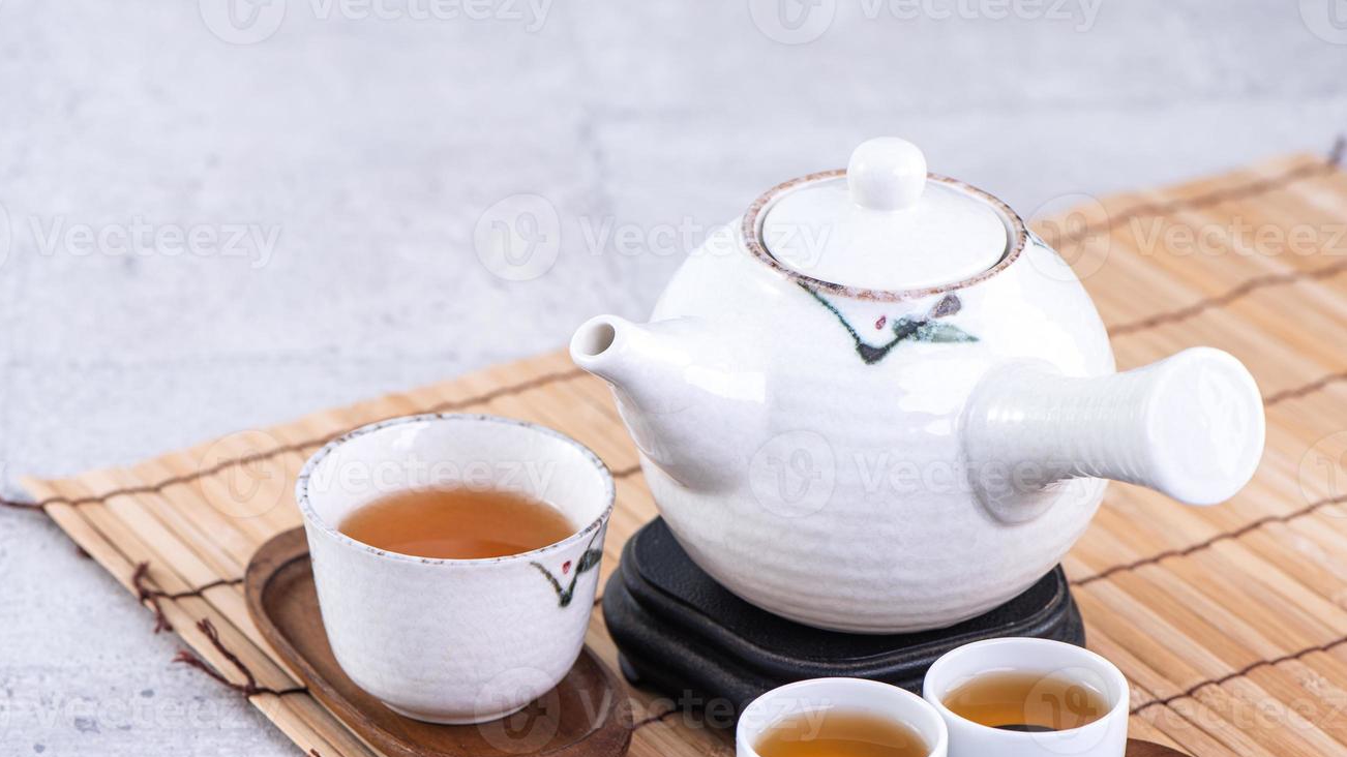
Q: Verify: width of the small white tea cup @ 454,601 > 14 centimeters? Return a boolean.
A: false
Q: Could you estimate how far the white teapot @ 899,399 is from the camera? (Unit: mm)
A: approx. 717 millimeters
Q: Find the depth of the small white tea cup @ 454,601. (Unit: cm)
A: approx. 73.1 centimeters
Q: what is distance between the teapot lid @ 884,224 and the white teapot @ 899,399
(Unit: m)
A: approx. 0.048 meters
